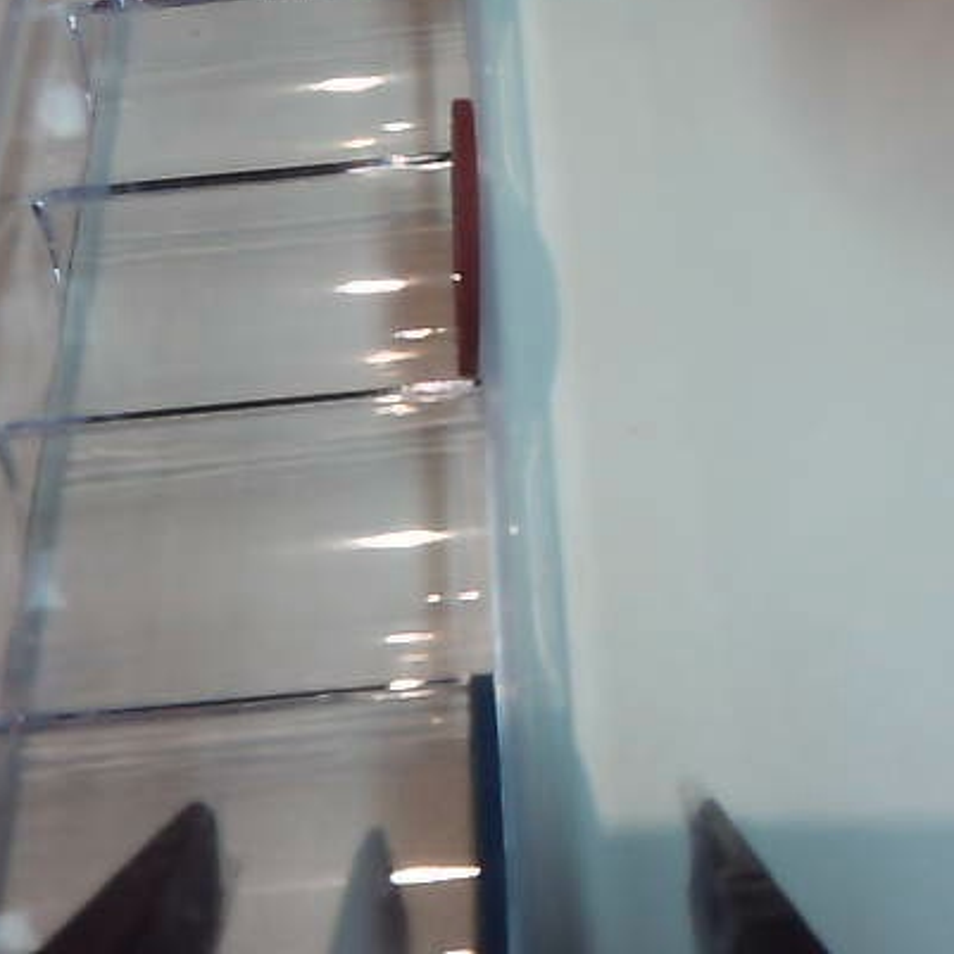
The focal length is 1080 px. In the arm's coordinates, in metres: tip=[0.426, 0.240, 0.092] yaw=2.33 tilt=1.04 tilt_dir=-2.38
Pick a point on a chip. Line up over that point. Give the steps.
Chip: at (488, 814)
Going straight down, the gripper lands at: (490, 847)
Offset right in the picture ≈ 0.000 m
Offset up in the picture ≈ 0.004 m
Picture right, in the arm's axes = (cos(yaw), sin(yaw)) = (cos(2.33), sin(2.33)) = (-0.688, 0.725)
Picture up, in the arm's axes = (-sin(yaw), cos(yaw)) = (-0.725, -0.688)
Move = offset right · picture right + offset up · picture up = 0.000 · (-0.688, 0.725) + 0.004 · (-0.725, -0.688) = (-0.003, -0.003) m
Goal = tip + move = (0.426, 0.240) + (-0.003, -0.003) = (0.423, 0.237) m
Distance to move = √((-0.003)² + (-0.003)²) = 0.004 m
Lined up to begin with (within 0.02 m)? 0.004 < 0.02, so yes
